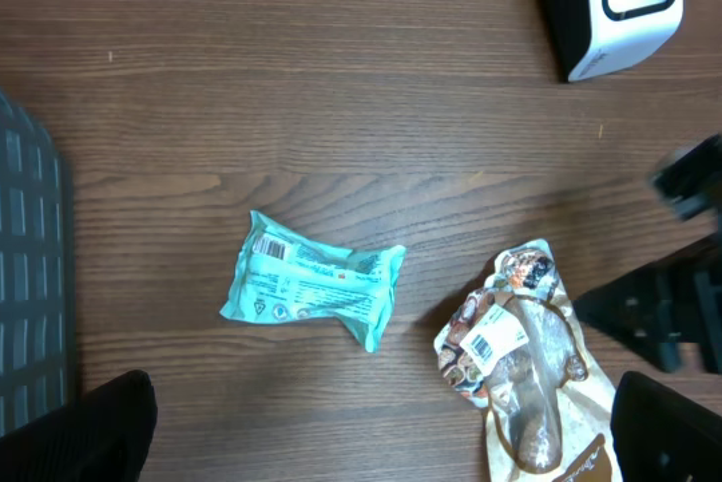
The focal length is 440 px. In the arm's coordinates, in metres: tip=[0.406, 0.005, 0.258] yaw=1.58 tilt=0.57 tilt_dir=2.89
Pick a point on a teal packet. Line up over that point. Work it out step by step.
Teal packet: pixel (302, 280)
Where the gripper would land: (326, 317)
Error right in the image ≈ -0.018 m
Error up in the image ≈ 0.027 m
Image right, in the arm's axes = (cos(yaw), sin(yaw)) = (cos(1.58), sin(1.58)) = (-0.009, 1.000)
Image up, in the arm's axes = (-sin(yaw), cos(yaw)) = (-1.000, -0.009)
Move = error right * image right + error up * image up = -0.018 * (-0.009, 1.000) + 0.027 * (-1.000, -0.009) = (-0.027, -0.018) m
Goal = tip + move = (0.406, 0.005) + (-0.027, -0.018) = (0.379, -0.013) m
Length of the move = sqrt((-0.027)^2 + (-0.018)^2) = 0.032 m
Lined up before moving (within 0.02 m)? 0.032 >= 0.02, so no
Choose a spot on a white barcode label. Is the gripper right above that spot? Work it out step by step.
White barcode label: pixel (496, 336)
Where the gripper would land: (326, 317)
Error right in the image ≈ 0.138 m
Error up in the image ≈ -0.017 m
Image right, in the arm's axes = (cos(yaw), sin(yaw)) = (cos(1.58), sin(1.58)) = (-0.009, 1.000)
Image up, in the arm's axes = (-sin(yaw), cos(yaw)) = (-1.000, -0.009)
Move = error right * image right + error up * image up = 0.138 * (-0.009, 1.000) + (-0.017) * (-1.000, -0.009) = (0.016, 0.138) m
Goal = tip + move = (0.406, 0.005) + (0.016, 0.138) = (0.422, 0.143) m
Length of the move = sqrt(0.016^2 + 0.138^2) = 0.139 m
Lined up (within 0.02 m)? 0.139 >= 0.02, so no
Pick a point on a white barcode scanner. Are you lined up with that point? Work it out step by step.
White barcode scanner: pixel (609, 32)
Where the gripper would land: (326, 317)
Error right in the image ≈ 0.221 m
Error up in the image ≈ 0.227 m
Image right, in the arm's axes = (cos(yaw), sin(yaw)) = (cos(1.58), sin(1.58)) = (-0.009, 1.000)
Image up, in the arm's axes = (-sin(yaw), cos(yaw)) = (-1.000, -0.009)
Move = error right * image right + error up * image up = 0.221 * (-0.009, 1.000) + 0.227 * (-1.000, -0.009) = (-0.229, 0.219) m
Goal = tip + move = (0.406, 0.005) + (-0.229, 0.219) = (0.177, 0.224) m
Length of the move = sqrt((-0.229)^2 + 0.219^2) = 0.317 m
Lined up (within 0.02 m)? 0.317 >= 0.02, so no
